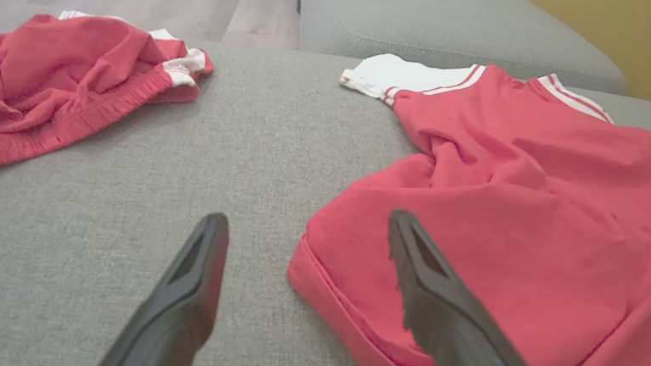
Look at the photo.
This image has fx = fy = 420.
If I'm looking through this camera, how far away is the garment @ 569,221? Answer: Measured from the camera, the garment @ 569,221 is 0.223 m away.
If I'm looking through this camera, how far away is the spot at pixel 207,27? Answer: Measured from the camera, the spot at pixel 207,27 is 1.528 m away.
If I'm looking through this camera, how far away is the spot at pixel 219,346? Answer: Measured from the camera, the spot at pixel 219,346 is 0.180 m away.
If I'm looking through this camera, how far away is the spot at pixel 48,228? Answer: Measured from the camera, the spot at pixel 48,228 is 0.209 m away.
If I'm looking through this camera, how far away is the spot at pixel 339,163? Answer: Measured from the camera, the spot at pixel 339,163 is 0.286 m away.
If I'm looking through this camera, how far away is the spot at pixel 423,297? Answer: Measured from the camera, the spot at pixel 423,297 is 0.081 m away.
